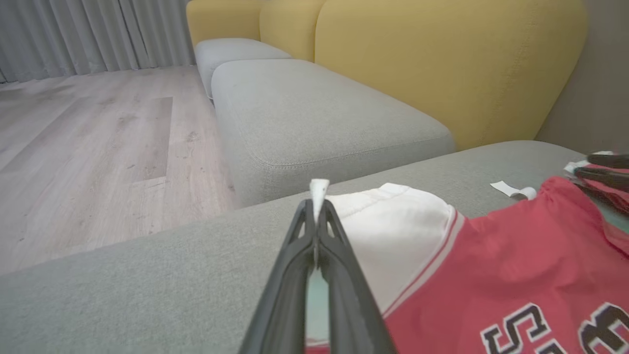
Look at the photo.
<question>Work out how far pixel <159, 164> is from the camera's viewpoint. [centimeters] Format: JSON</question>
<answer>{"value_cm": 106.5}</answer>
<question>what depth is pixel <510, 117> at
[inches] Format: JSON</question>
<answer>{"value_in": 24.3}</answer>
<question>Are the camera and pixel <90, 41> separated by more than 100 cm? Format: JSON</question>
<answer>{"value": true}</answer>
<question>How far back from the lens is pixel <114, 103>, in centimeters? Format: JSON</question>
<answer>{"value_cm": 171.3}</answer>
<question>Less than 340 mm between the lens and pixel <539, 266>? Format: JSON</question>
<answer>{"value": true}</answer>
